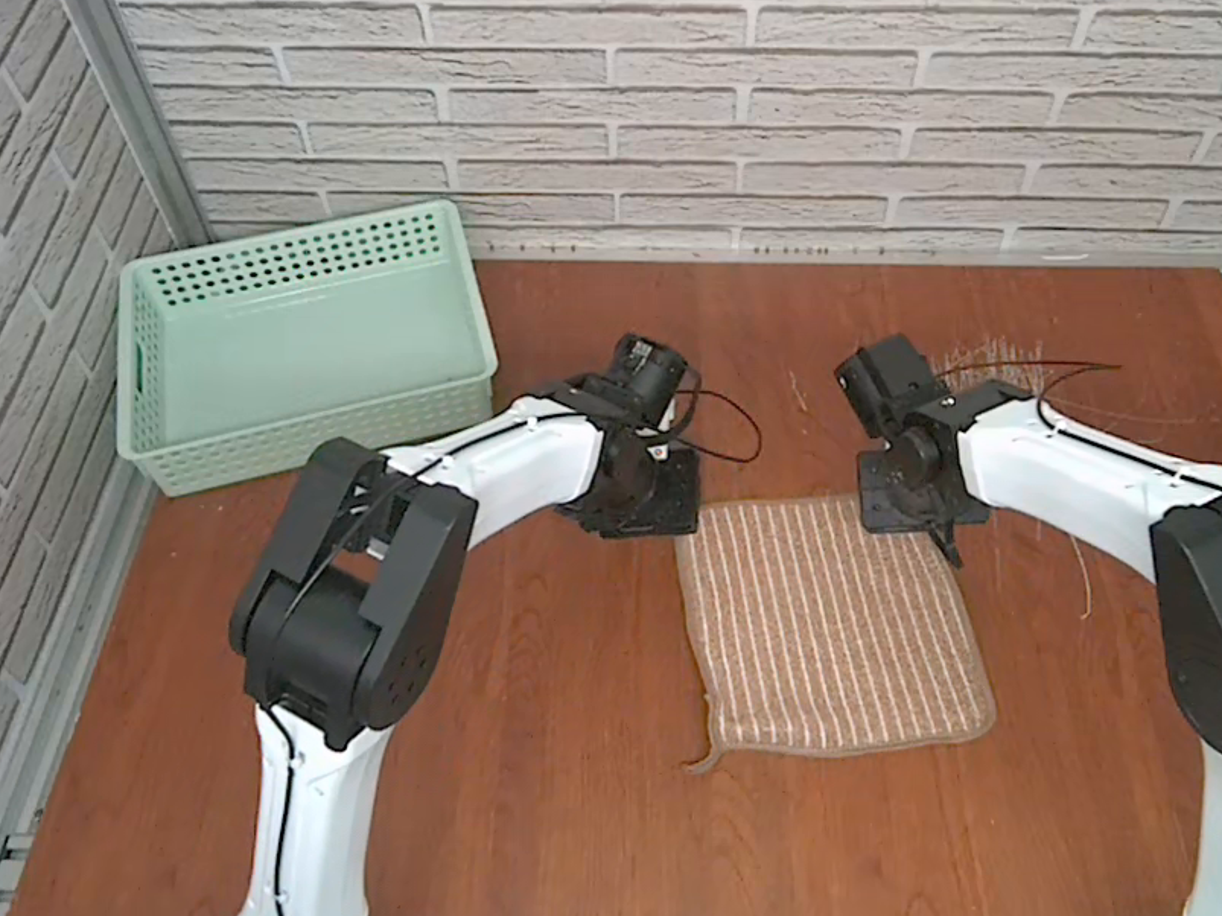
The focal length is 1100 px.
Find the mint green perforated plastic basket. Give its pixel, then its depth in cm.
(222, 359), 115.8 cm
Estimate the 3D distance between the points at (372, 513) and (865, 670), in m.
0.49
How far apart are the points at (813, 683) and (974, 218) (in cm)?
57.6
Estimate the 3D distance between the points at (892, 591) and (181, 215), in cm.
84.0
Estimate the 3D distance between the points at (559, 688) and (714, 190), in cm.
55.8
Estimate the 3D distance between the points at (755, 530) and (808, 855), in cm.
28.1
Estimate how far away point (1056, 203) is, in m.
1.22
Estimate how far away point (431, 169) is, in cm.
118.0
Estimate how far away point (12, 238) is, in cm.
91.6
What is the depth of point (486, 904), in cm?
81.8
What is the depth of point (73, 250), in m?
1.01
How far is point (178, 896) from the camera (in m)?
0.82
